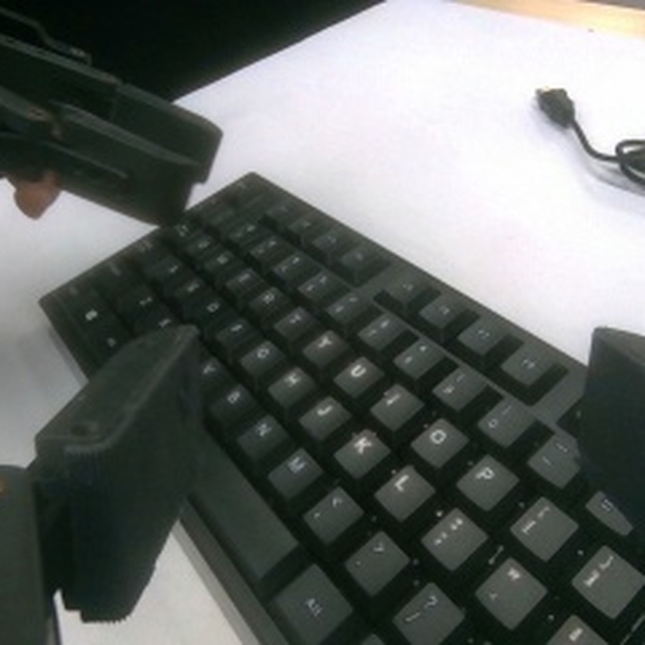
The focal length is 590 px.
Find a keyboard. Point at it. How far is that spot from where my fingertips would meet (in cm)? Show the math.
Where the fingertips would meet: at (384, 356), depth ~ 11.2 cm
Keyboard: at (399, 520), depth ~ 16.2 cm
Forward = object depth - fingertip depth = 16.2 - 11.2 = 5.0 cm
Right of the fingertips ~ 0.8 cm
Down from the fingertips ~ 4.8 cm
Total distance = sqrt(forward**2 + right**2 + down**2) = sqrt(5.0**2 + 0.8**2 + 4.8**2) = 7.0 cm
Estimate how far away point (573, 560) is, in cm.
14.7
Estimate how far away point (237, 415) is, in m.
0.199
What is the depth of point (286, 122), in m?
0.395
